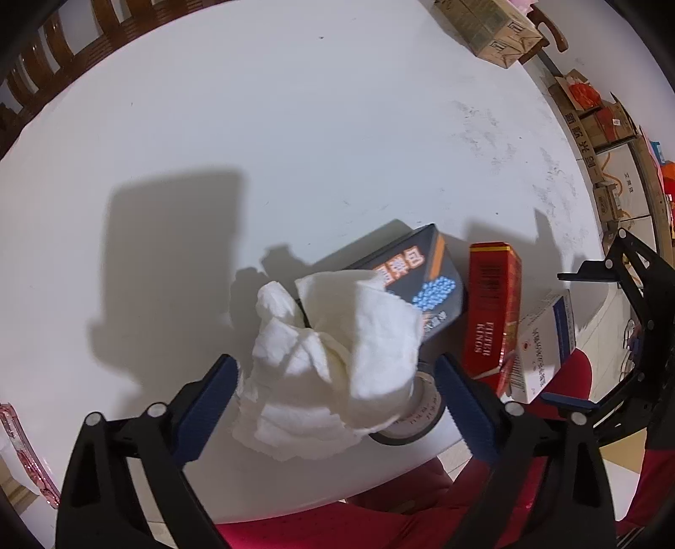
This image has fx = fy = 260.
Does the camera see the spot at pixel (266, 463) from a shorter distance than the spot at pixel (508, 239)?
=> Yes.
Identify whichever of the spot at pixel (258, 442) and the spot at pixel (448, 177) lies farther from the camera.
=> spot at pixel (448, 177)
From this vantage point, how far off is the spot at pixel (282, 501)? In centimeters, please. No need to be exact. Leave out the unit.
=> 14
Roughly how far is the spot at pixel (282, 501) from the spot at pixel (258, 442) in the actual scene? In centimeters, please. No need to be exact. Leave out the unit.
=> 6
